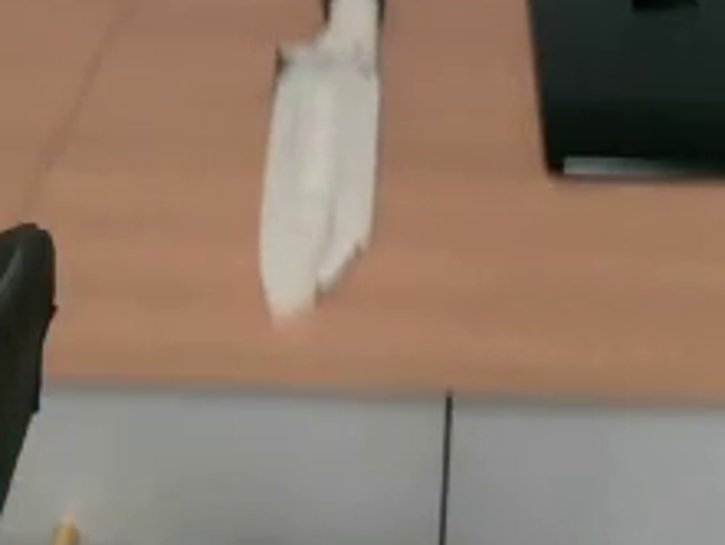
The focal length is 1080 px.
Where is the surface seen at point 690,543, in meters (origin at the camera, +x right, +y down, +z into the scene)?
(0.136, 0.112, 0.443)

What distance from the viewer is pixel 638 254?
1.275ft

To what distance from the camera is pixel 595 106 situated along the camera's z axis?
446 mm

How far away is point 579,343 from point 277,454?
122 millimetres

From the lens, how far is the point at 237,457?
1.333 feet

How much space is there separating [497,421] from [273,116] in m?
0.150

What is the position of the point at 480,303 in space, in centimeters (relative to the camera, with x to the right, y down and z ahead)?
(4.1, 1.1, 37.2)

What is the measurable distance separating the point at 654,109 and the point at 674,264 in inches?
3.46

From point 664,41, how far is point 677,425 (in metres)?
0.190

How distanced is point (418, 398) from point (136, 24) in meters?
0.240

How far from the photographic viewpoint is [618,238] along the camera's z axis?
0.395m

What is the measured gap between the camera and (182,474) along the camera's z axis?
41.7 cm

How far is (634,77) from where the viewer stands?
1.516 ft

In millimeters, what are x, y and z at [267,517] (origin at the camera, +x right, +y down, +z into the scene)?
(-39, 100, 439)

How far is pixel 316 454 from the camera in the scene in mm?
403

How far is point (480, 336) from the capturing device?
0.362 meters

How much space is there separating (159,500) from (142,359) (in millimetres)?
101

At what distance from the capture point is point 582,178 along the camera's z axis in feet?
1.369
